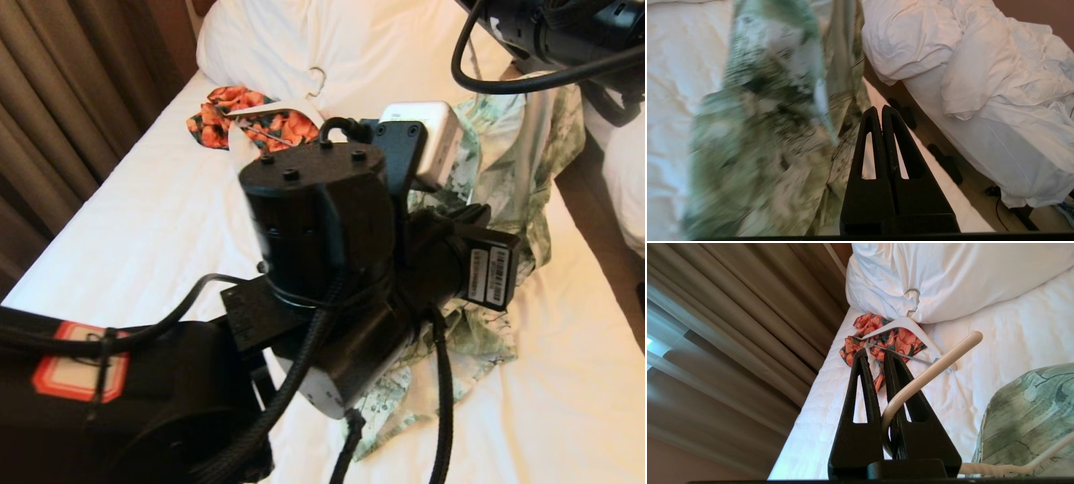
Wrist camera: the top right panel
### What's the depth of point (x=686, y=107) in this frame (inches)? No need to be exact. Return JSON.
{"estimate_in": 17}

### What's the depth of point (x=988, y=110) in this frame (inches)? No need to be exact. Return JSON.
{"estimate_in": 32}

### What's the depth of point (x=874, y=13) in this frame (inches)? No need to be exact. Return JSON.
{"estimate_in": 35}

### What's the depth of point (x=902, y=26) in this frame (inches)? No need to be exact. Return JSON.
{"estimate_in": 32}

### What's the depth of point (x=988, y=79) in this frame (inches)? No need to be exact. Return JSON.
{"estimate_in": 31}

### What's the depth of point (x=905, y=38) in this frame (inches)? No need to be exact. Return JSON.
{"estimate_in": 32}

